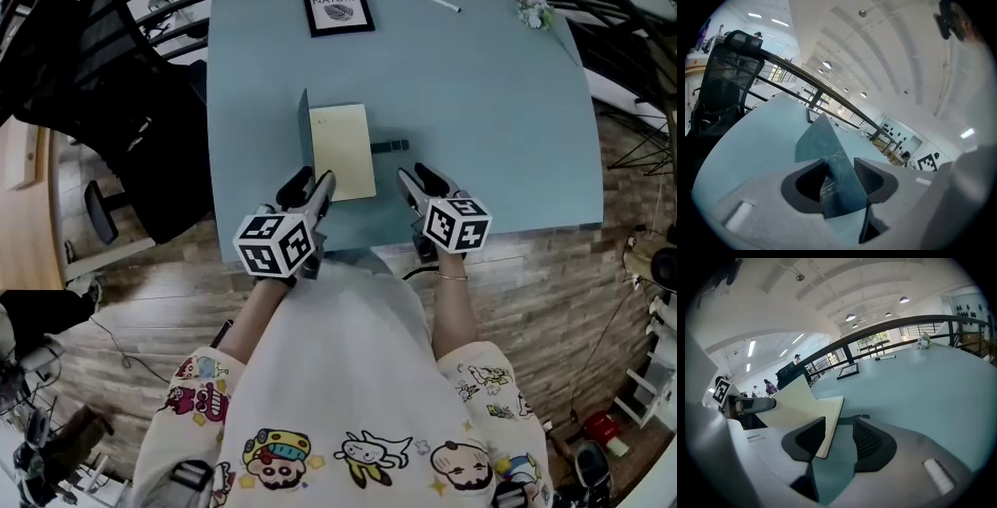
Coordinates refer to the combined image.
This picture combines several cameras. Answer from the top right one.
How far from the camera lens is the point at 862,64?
11.577 feet

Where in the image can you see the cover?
[826,146]

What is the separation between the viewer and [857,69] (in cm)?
413.2

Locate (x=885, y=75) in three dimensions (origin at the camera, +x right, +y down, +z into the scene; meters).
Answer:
(2.517, -2.654, 3.313)

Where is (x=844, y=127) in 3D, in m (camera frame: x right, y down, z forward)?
(0.045, 0.047, 0.802)

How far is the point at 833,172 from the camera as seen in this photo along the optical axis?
0.339 ft

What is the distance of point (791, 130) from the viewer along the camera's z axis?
26.4 cm

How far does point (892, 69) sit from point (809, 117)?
4.377 m

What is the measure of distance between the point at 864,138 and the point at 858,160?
3.007 ft

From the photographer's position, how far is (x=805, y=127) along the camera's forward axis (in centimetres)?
34.9

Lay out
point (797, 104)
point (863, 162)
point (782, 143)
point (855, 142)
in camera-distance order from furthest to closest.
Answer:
point (855, 142)
point (797, 104)
point (782, 143)
point (863, 162)

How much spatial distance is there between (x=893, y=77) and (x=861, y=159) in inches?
189.61

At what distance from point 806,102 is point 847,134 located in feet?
1.689

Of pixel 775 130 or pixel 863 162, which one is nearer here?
pixel 863 162

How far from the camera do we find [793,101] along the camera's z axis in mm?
509

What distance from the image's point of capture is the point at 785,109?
13.90 inches

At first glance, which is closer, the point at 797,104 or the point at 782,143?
the point at 782,143

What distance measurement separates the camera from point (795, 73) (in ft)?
1.676
